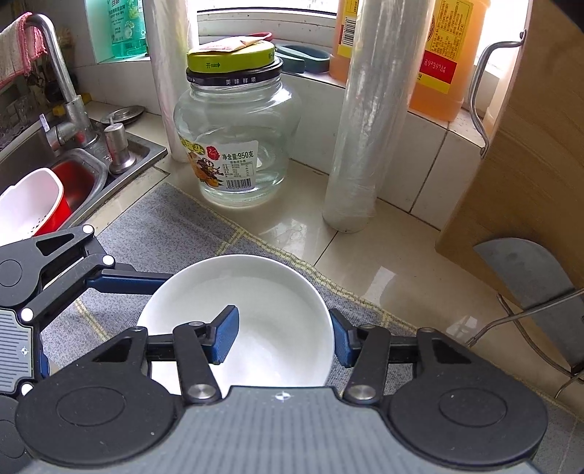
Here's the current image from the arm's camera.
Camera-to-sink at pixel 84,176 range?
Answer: Approximately 311 mm
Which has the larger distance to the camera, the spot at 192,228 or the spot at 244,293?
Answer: The spot at 192,228
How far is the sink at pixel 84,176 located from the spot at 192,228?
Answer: Approximately 237 mm
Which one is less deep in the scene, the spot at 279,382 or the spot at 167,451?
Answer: The spot at 167,451
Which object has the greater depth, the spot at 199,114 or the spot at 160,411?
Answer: The spot at 199,114
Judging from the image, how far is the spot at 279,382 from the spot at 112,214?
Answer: Approximately 246 mm
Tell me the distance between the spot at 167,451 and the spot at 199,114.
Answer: Approximately 215 mm
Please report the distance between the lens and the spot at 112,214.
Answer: Approximately 254 mm
